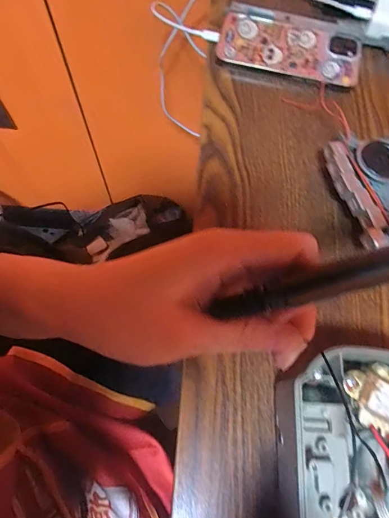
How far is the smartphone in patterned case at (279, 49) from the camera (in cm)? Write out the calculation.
Edges: (219, 33), (359, 63)
Actual span: about 14.6 cm
Span in pixels = sqrt((359 - 219)^2 + (63 - 33)^2) = 143 px
Focal length: about 350 px
Depth = focal length * actual span / span in pixels = 350 * 14.6 / 143 = 35.7 cm
